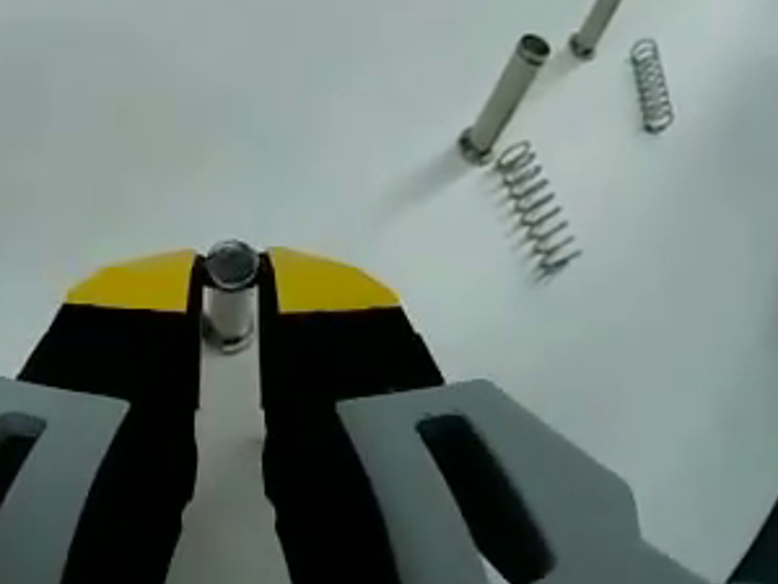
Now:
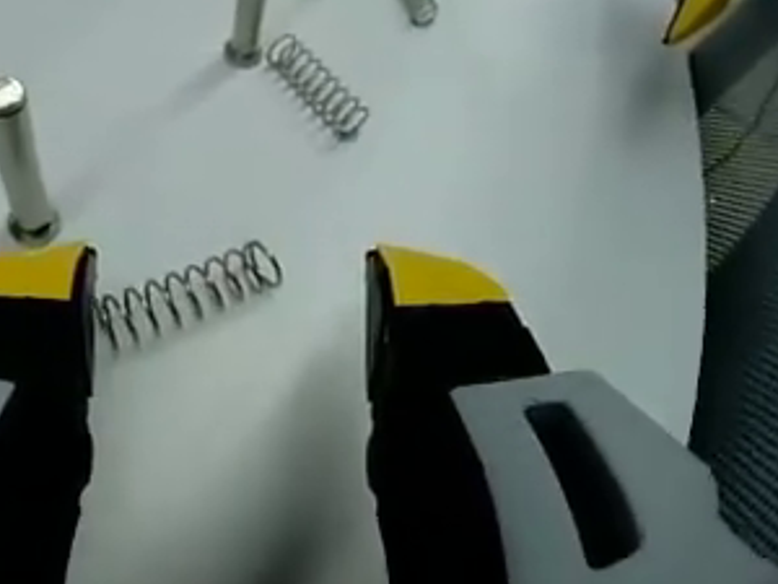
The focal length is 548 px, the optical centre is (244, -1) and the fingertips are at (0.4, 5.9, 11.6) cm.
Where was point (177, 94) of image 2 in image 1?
[403, 184]
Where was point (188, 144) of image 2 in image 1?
[400, 256]
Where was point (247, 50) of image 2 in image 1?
[483, 148]
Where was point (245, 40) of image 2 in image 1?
[485, 137]
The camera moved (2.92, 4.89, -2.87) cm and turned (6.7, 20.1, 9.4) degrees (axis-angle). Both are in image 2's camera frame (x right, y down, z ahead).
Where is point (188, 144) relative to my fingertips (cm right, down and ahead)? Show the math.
In image 1: (400, 256)
Lens distortion: too large to triangulate
Depth ≈ 19.3 cm
Right of the camera = (x - centre x) * depth / focal length = (188 - 244) * 19.3 / 548 = -2.0 cm
Down from the camera = (y - centre y) * depth / focal length = (144 - (-1)) * 19.3 / 548 = 5.1 cm
Offset = (right, down, depth) - fingertips = (-2.0, 5.1, 19.3) - (0.4, 5.9, 11.6) = (-2.4, -0.8, 7.7) cm
Between the fingers? no
